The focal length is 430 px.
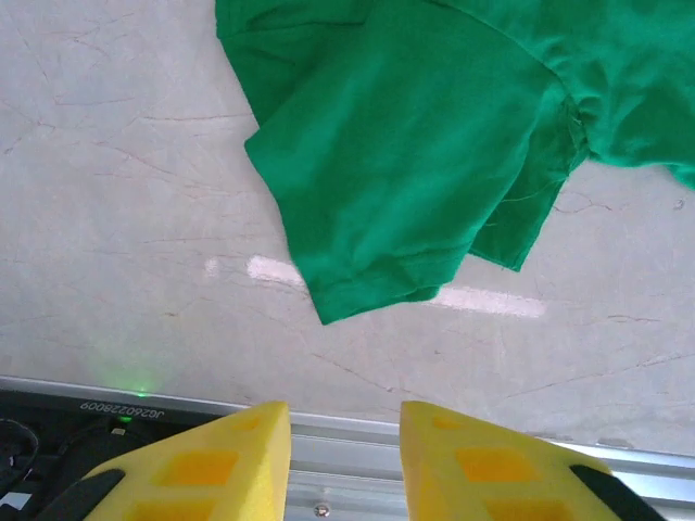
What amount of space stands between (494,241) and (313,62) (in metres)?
0.127

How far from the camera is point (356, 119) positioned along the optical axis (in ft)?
0.661

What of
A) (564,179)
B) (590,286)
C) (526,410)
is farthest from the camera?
(526,410)

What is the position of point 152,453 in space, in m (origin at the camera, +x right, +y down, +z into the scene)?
(-0.030, 0.031, 0.068)

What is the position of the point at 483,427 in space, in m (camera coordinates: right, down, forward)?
(0.025, 0.029, 0.075)

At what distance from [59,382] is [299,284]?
15.9 cm

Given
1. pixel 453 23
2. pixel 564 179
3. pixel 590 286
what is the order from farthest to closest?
pixel 590 286, pixel 564 179, pixel 453 23

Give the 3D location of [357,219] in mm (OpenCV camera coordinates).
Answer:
(8, -22, 219)

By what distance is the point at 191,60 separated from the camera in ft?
0.635

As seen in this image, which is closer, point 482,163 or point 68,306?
point 482,163

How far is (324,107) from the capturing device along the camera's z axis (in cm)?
19.9

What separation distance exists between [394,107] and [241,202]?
0.291ft

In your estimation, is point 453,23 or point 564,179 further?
point 564,179

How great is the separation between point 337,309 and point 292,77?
12.1 cm

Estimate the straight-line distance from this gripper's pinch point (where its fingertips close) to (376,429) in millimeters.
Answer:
190

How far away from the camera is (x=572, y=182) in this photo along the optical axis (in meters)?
0.219

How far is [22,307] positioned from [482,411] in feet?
0.914

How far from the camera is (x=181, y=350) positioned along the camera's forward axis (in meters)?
0.248

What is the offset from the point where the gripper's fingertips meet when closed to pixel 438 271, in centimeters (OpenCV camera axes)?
(5.0, -3.0, 12.9)

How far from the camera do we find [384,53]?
0.191 metres

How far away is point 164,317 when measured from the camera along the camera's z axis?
240mm

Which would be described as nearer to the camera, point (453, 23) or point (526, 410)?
point (453, 23)

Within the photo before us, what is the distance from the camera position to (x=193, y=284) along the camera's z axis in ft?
0.765

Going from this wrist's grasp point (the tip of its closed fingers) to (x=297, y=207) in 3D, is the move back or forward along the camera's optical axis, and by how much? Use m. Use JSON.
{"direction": "forward", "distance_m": 0.125}

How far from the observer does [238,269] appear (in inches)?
9.09

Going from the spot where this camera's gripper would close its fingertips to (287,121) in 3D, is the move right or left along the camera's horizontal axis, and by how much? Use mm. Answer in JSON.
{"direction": "left", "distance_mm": 26}

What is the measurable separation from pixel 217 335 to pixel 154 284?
0.147 ft
